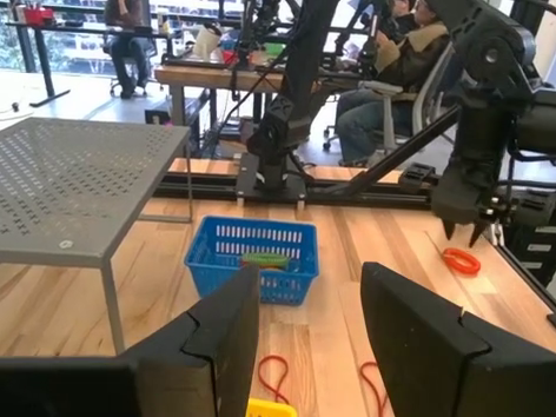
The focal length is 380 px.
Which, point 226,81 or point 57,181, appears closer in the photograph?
point 57,181

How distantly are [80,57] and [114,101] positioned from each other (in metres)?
0.640

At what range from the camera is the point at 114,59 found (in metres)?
3.548

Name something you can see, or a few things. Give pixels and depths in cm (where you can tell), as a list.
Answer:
- ring [463, 259]
- table [243, 79]: 182.9 cm

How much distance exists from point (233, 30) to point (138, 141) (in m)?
1.878

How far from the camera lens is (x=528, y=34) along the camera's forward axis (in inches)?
15.49

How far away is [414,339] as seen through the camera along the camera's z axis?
74 millimetres

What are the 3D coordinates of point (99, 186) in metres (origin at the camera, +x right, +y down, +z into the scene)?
(-0.171, -0.021, 0.366)

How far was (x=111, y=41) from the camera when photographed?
3.495 meters

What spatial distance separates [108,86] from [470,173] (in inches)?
176.07

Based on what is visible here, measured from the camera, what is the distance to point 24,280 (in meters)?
0.467

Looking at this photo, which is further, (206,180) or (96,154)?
(206,180)

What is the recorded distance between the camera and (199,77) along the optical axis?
1.835 metres

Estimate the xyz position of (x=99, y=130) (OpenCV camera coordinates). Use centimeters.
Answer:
(-23.9, -10.5, 51.2)

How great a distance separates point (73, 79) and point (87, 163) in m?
4.444

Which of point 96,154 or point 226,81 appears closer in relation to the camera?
point 96,154

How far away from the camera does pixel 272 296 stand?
0.452 meters

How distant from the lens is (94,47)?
3.840 meters
